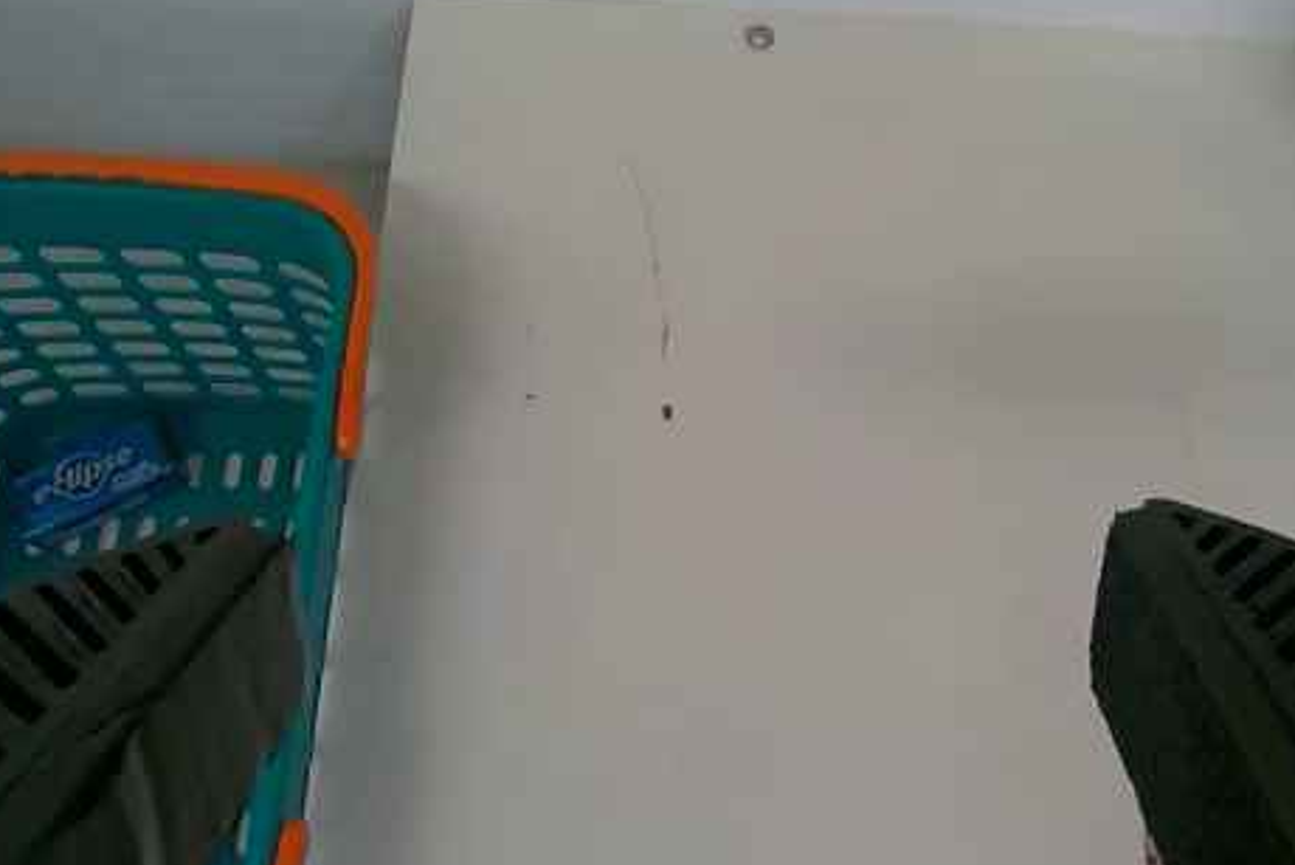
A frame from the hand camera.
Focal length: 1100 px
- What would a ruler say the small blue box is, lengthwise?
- 80 mm.
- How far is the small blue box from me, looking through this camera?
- 553 mm.
